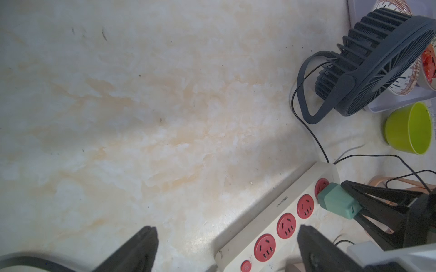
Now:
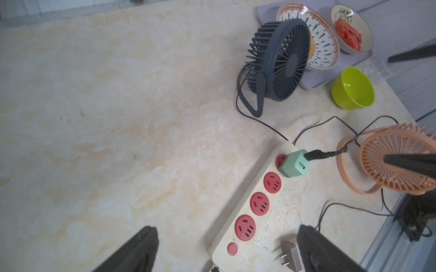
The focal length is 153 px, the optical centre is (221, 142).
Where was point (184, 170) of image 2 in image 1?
[214, 158]
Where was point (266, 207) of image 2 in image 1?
[291, 231]
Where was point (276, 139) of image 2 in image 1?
[318, 155]
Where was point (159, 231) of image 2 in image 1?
[168, 220]
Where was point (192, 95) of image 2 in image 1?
[247, 66]
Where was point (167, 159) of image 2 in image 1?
[198, 137]
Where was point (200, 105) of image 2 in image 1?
[252, 83]
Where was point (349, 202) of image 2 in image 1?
[358, 241]
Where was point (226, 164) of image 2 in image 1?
[260, 166]
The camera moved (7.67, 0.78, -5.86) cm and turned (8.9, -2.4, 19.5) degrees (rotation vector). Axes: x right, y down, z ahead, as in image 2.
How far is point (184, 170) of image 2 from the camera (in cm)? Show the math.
In image 1: (214, 158)
Lens distortion: small
Corrected for the turn = (214, 158) rotated by (-8.9, 2.4, -19.5) degrees = (230, 183)
Parallax in x = 230 - 184 = 46 px
Pixels from centre = 230 - 221 = 9 px
Depth = (focal length * move right - pixels from centre * move ahead) / parallax = (153 * 7.67 - 9 * (-5.86)) / 46 = (1173.51 - (-52.74)) / 46 = 1226.25 / 46 = 26.7 cm
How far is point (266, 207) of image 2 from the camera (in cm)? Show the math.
In image 1: (291, 231)
Lens distortion: small, but non-square pixels can throw off triangulation
Depth ~ 26.2 cm
